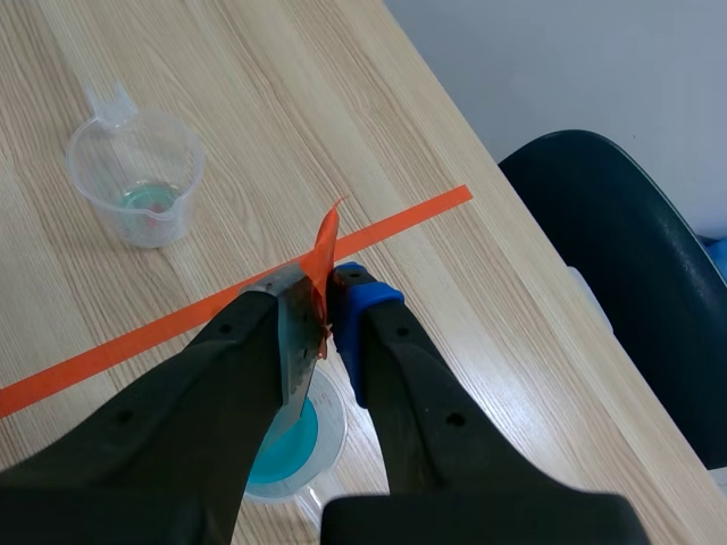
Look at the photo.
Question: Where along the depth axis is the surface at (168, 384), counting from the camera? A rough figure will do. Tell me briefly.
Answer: Close to 71 mm.

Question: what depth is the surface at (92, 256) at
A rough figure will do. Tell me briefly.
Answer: Close to 372 mm.

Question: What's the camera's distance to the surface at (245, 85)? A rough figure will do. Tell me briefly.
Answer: 483 mm or so.

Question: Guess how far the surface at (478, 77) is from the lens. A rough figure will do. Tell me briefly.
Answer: Roughly 1044 mm from the viewpoint.

